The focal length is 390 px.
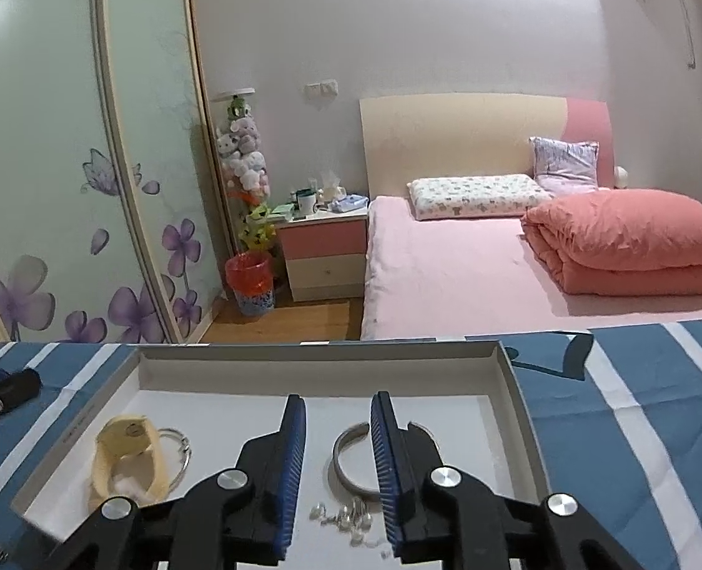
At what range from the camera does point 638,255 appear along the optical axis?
855mm

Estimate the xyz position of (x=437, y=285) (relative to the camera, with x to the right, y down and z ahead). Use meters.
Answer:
(0.257, -0.002, 1.132)

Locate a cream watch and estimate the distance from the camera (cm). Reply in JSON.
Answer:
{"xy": [126, 453], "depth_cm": 23.0}

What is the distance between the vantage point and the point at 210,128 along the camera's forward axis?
1.985 m

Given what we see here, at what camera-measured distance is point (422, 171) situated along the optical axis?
199.7cm

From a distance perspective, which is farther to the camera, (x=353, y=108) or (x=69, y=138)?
(x=353, y=108)

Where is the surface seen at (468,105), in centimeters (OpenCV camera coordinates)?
(62.9, -96.5, 184.5)

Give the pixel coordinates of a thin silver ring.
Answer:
(176, 453)

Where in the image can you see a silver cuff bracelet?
(348, 462)

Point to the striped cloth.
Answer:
[682,434]

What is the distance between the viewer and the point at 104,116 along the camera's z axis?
1.178m

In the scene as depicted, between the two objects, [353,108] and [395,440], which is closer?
[395,440]

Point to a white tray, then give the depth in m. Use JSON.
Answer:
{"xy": [519, 422], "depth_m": 0.215}

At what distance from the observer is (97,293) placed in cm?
116.3

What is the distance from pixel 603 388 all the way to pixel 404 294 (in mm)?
850

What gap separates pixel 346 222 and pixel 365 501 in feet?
5.646

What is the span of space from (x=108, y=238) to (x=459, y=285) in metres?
1.252

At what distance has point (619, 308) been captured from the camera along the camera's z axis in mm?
892

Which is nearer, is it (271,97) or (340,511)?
(340,511)

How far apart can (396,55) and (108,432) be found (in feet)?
7.003

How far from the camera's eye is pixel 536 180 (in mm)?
1828

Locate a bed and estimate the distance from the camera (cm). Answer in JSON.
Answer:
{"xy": [496, 278], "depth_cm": 113.0}

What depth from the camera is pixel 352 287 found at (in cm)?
200.6
